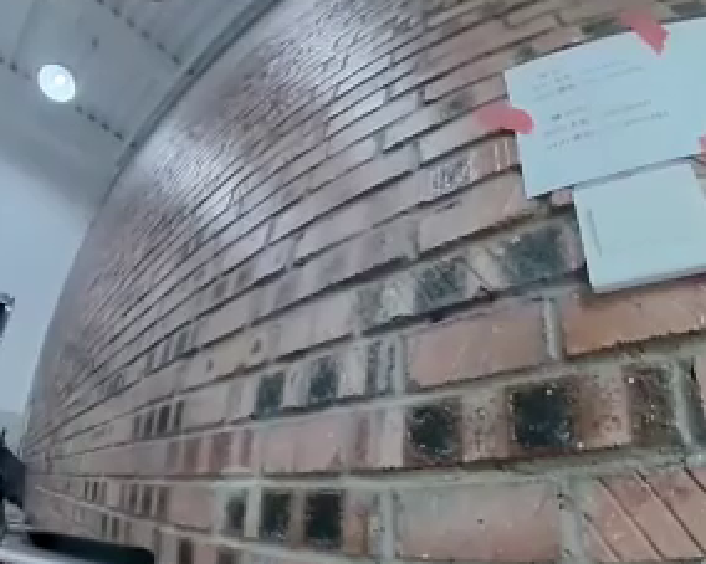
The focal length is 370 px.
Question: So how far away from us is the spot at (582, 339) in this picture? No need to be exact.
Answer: It's 8 inches away.

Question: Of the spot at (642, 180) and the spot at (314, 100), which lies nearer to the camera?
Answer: The spot at (642, 180) is the nearer one.

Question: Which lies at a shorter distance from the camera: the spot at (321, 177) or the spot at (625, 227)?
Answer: It looks like the spot at (625, 227) is nearer.

